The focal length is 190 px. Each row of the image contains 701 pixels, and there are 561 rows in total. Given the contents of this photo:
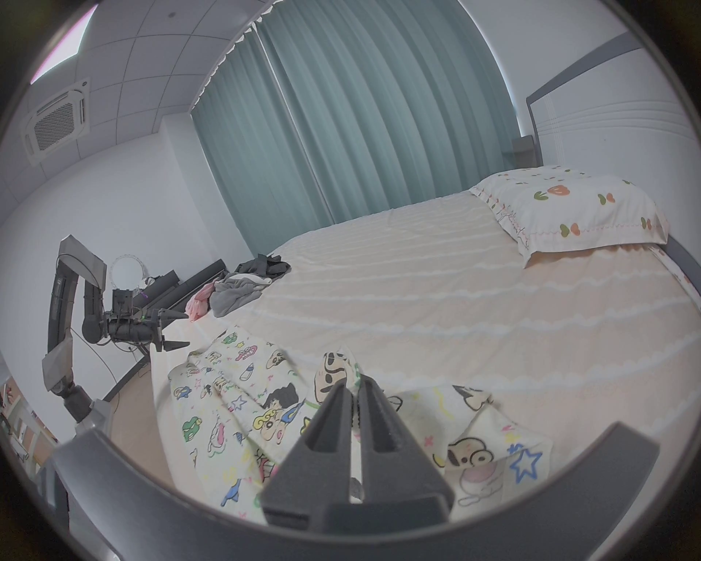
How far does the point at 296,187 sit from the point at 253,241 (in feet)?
3.866

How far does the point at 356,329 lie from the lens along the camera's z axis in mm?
300

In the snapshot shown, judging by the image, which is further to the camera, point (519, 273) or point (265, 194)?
point (265, 194)

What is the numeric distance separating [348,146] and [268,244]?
1.589m

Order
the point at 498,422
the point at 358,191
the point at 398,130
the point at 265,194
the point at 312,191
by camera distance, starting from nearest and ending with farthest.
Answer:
the point at 498,422
the point at 398,130
the point at 358,191
the point at 312,191
the point at 265,194

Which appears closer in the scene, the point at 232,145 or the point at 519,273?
the point at 519,273

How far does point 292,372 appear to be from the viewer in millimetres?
242

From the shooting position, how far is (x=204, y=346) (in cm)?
45.7

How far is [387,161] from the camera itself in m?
1.283

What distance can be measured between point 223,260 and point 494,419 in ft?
9.839

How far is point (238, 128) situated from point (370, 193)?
1.721 meters

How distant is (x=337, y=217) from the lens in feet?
5.677

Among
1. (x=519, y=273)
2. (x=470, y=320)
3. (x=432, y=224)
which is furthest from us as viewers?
(x=432, y=224)

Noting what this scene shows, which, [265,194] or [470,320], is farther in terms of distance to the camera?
[265,194]

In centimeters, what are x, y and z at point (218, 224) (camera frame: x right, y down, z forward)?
(-185.2, -80.6, 228.6)

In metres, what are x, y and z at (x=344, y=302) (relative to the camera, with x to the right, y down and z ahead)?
(-0.010, 0.043, 0.388)

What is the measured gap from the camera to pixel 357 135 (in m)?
1.247

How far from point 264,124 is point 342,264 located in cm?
191.6

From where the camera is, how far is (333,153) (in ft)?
4.620

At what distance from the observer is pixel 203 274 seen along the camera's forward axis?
208.7 centimetres

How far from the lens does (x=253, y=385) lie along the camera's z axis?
26.2cm

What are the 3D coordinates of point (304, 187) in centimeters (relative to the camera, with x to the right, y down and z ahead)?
(-43.4, -89.3, 167.8)

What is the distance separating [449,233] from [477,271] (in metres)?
0.229
